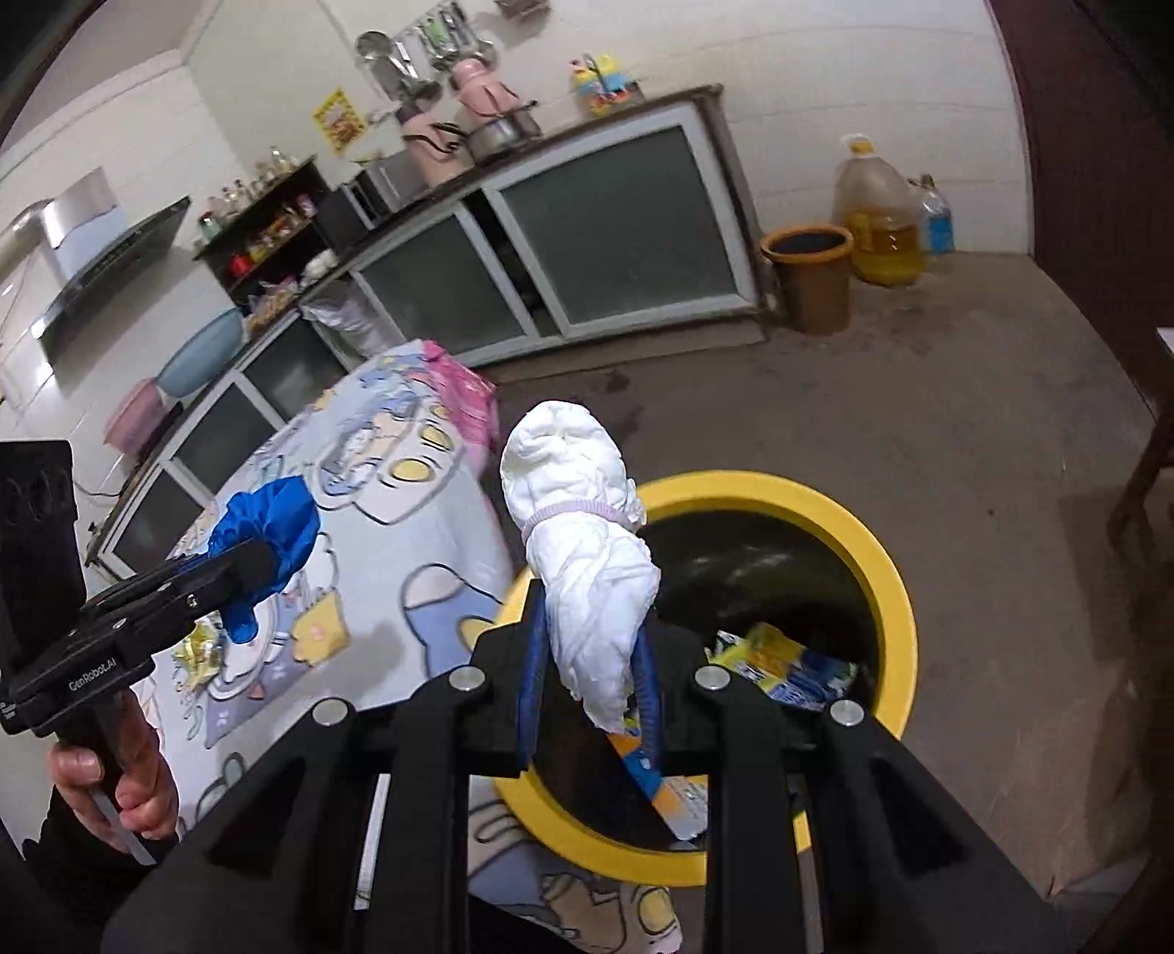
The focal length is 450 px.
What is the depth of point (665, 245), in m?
1.046
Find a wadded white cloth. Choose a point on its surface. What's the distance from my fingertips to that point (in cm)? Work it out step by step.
Where the fingertips would meet: at (592, 601), depth ≈ 12.9 cm
Wadded white cloth: at (560, 461), depth ≈ 13.3 cm
Ahead = object depth - fingertip depth = 13.3 - 12.9 = 0.4 cm
Right of the fingertips ≈ -0.9 cm
Down from the fingertips ≈ -4.1 cm
Straight-line distance = √(ahead² + right² + down²) = √(0.4² + (-0.9)² + (-4.1)²) = 4.2 cm
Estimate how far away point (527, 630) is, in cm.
9.7
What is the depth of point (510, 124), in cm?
95.5
